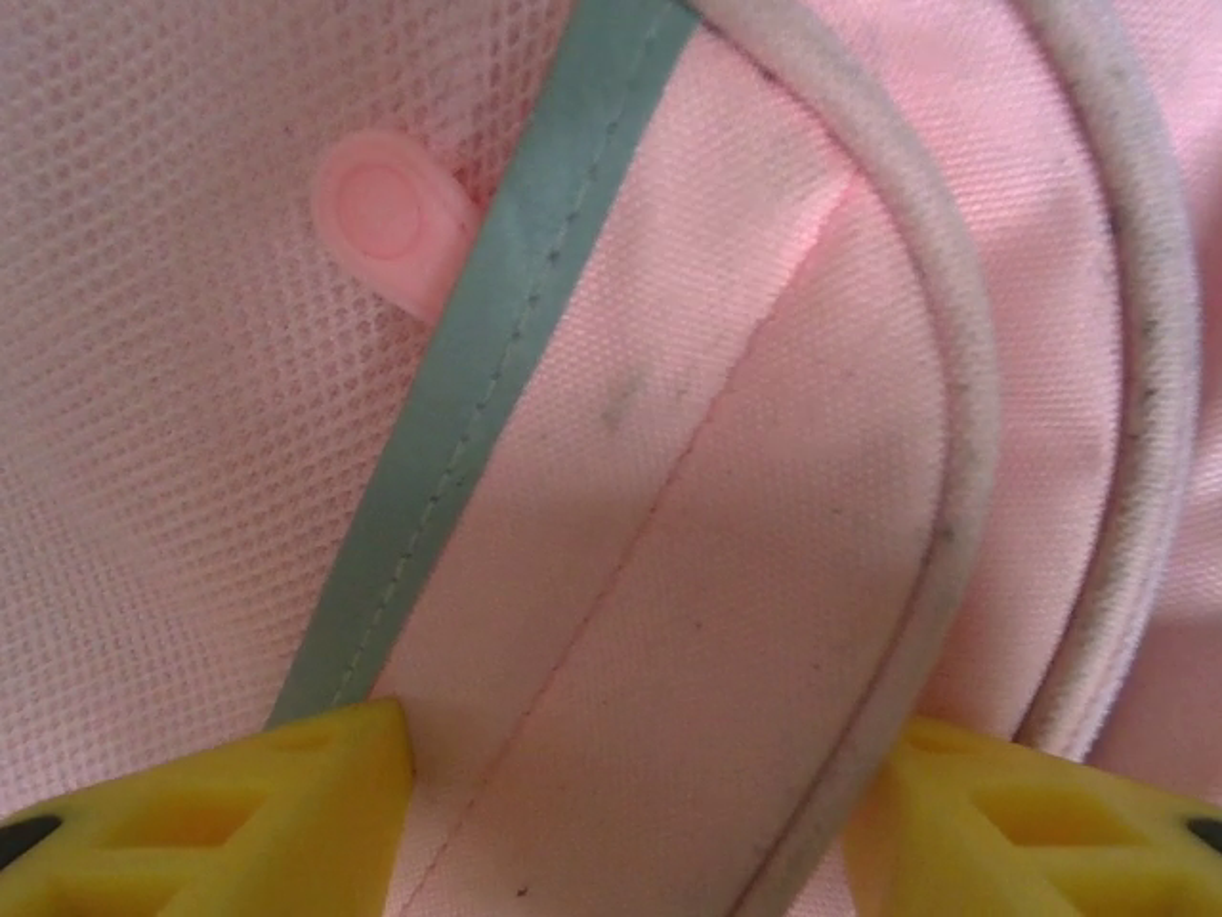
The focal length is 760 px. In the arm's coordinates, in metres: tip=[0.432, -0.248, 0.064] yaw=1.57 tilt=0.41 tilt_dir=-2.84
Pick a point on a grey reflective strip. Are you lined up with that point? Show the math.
Grey reflective strip: at (621, 46)
Going straight down, the gripper lands at: (618, 738)
Error right in the picture ≈ 0.002 m
Error up in the picture ≈ 0.077 m
Picture right, in the arm's axes = (cos(yaw), sin(yaw)) = (cos(1.57), sin(1.57)) = (0.001, 1.000)
Picture up, in the arm's axes = (-sin(yaw), cos(yaw)) = (-1.000, 0.001)
Move = error right * picture right + error up * picture up = 0.002 * (0.001, 1.000) + 0.077 * (-1.000, 0.001) = (-0.077, 0.002) m
Goal = tip + move = (0.432, -0.248) + (-0.077, 0.002) = (0.355, -0.246) m
Distance to move = sqrt((-0.077)^2 + 0.002^2) = 0.077 m
Lined up (within 0.02 m)? 0.077 >= 0.02, so no
